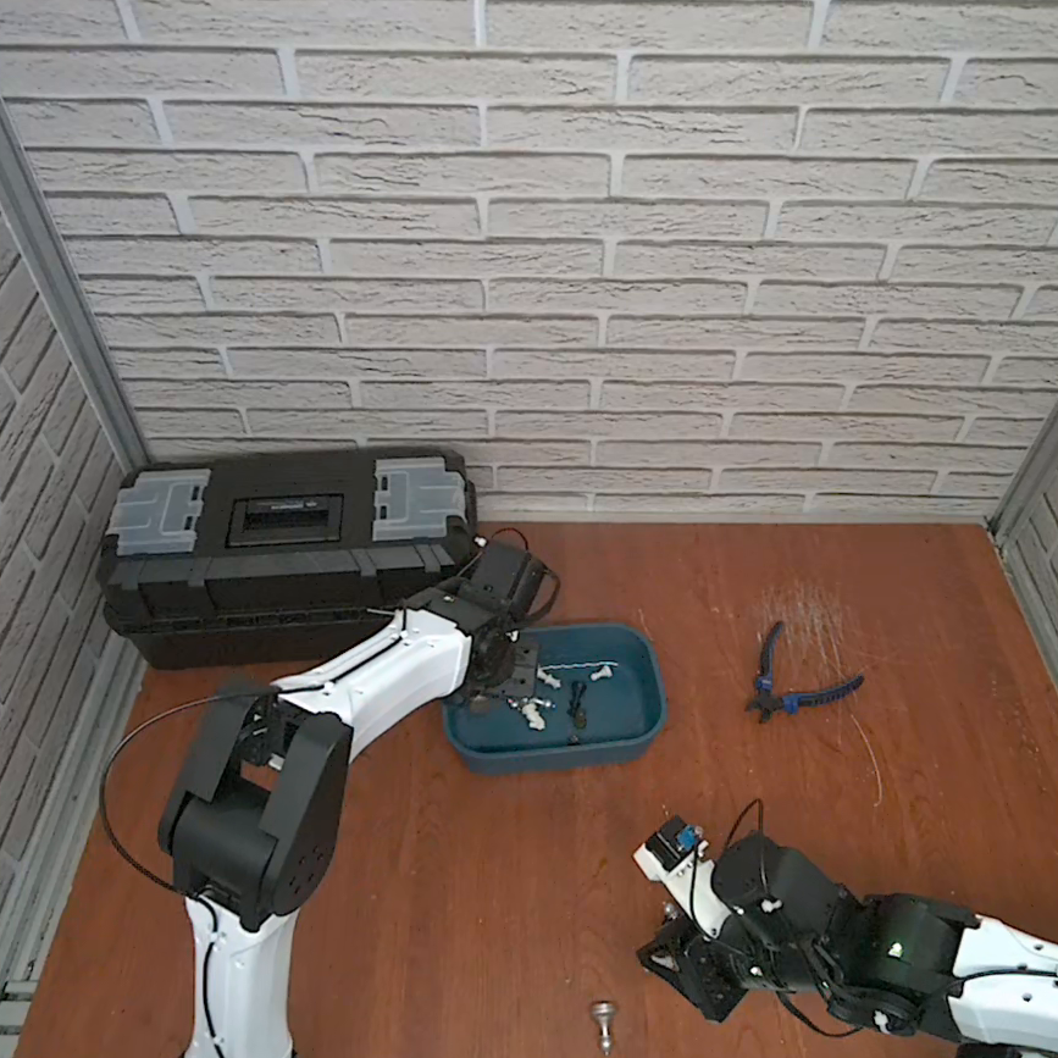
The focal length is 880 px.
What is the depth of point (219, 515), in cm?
98.4
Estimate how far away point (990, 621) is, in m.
1.127
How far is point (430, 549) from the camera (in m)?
0.956
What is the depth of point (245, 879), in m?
0.524
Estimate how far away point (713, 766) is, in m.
0.995
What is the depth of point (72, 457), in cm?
103.8
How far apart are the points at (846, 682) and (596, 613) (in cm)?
31.5
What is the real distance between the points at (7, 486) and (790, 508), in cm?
97.2
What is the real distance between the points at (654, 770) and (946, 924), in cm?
43.6
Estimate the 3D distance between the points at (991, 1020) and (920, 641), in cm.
63.9
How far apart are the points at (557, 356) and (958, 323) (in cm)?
47.4
